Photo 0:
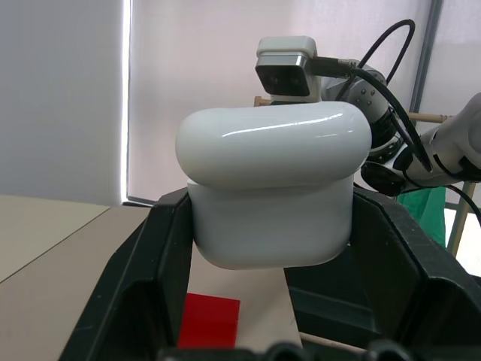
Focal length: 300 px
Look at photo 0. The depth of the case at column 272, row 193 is 87 millimetres.
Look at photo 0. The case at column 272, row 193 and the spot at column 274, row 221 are 9 millimetres apart.
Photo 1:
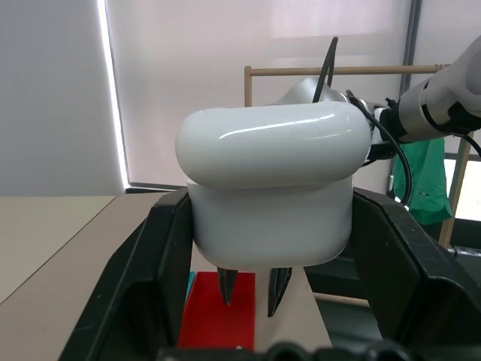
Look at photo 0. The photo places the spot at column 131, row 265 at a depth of 63 millimetres.
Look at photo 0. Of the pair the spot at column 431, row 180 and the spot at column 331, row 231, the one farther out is the spot at column 431, row 180.
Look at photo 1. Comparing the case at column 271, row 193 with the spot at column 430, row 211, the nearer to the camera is the case at column 271, row 193.
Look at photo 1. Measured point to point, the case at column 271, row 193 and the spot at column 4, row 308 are 403 millimetres apart.
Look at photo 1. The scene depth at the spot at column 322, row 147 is 73 millimetres.
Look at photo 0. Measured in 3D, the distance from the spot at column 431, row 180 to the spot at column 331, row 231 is 296 millimetres.
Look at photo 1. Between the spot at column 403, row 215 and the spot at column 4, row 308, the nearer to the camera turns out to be the spot at column 403, row 215.
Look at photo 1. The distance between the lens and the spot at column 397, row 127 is 345 millimetres.
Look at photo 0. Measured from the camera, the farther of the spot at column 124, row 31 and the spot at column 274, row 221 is the spot at column 124, row 31.
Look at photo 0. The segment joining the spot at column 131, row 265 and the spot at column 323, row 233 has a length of 55 millimetres.
